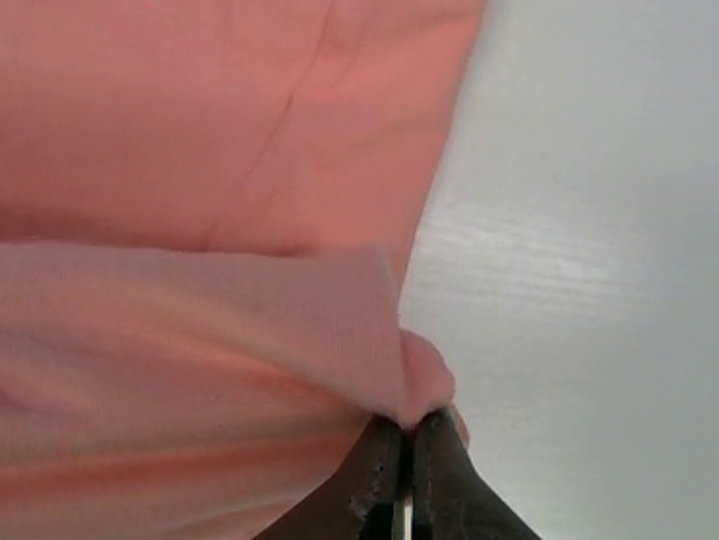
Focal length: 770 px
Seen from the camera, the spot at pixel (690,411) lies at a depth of 0.292 meters.
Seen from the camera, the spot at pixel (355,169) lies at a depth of 0.271 meters.
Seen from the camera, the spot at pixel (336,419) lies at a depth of 0.166 meters.
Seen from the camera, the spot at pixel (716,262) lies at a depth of 0.289 meters.
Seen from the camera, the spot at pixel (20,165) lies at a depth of 0.262 meters.
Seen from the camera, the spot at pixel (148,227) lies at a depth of 0.266 meters.
